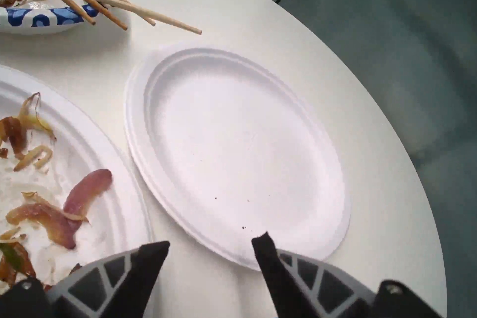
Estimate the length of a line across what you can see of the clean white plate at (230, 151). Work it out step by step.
Physical size ≈ 24.8 cm
Opposite edges: (143, 62), (330, 254)
Size in the image = √((330 − 143)² + (254 − 62)²) = 268 px
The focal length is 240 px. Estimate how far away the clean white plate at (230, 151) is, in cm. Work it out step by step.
Distance from the camera = focal length × physical size / size in the image = 240 × 24.8 / 268 = 22.2 cm
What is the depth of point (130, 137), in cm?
16.5
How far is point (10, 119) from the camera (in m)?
0.133
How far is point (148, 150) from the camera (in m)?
0.168
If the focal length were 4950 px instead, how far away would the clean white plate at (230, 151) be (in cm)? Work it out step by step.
Distance from the camera = focal length × physical size / size in the image = 4950 × 24.8 / 268 = 458.1 cm
